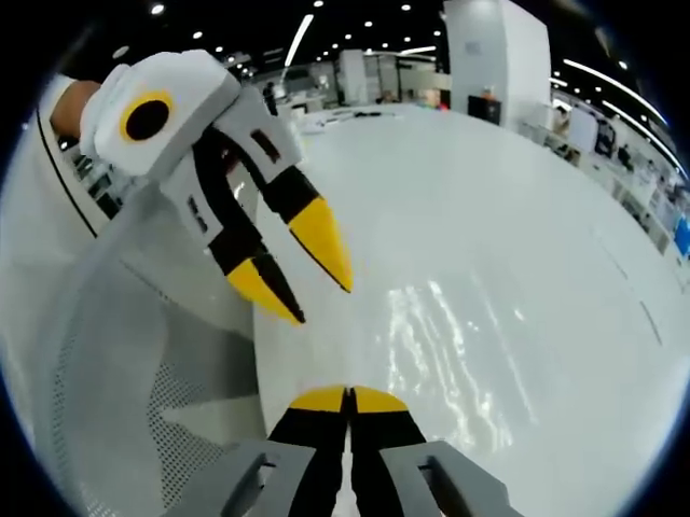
camera-to-bag at (453,323) distance ... 18 cm
the glossy white table at (485,194) depth ... 32 cm
closest between the point at (478,327) and the point at (238,149) ... The point at (238,149)
foreground pick, the point at (465,257) vs the point at (479,133) ... The point at (465,257)
estimated depth of the point at (312,81) ... 276 cm
the point at (389,294) distance to camera ... 21 cm
the point at (515,331) depth estimate ... 16 cm
